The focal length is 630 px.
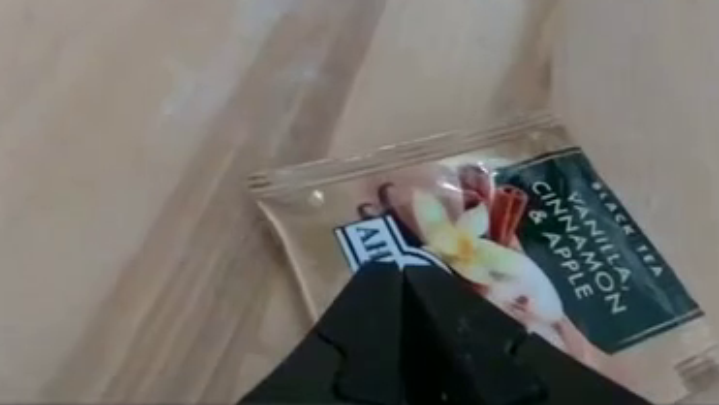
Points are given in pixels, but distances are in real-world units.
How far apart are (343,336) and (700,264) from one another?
0.09 meters

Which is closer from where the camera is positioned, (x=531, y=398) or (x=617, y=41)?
(x=531, y=398)

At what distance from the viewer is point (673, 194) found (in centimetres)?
13.7

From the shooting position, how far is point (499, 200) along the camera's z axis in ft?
0.41

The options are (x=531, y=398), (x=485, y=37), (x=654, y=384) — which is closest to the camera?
(x=531, y=398)

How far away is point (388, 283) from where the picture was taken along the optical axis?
0.309 ft

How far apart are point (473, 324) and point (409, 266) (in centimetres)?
2.4

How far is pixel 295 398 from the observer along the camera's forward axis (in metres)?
0.06

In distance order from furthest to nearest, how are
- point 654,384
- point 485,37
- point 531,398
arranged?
point 485,37, point 654,384, point 531,398

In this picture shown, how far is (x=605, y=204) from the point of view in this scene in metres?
0.13

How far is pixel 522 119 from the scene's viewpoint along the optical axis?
0.14 m

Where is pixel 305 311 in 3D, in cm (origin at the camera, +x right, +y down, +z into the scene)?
(-0.9, 1.8, 10.7)

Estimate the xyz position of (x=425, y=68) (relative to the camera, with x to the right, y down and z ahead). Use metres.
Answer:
(0.015, -0.030, 0.142)

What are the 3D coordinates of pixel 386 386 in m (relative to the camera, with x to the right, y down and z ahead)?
(0.003, 0.018, 0.064)

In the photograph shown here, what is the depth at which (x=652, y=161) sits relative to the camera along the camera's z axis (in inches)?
5.56

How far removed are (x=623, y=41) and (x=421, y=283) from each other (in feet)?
0.34

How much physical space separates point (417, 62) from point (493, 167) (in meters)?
0.03

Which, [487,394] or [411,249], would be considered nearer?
[487,394]

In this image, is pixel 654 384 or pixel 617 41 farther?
pixel 617 41

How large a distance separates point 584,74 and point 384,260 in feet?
0.25

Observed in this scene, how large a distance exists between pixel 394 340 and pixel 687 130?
0.355ft

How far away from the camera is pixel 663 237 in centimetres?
13.1

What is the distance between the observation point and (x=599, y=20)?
0.541 feet
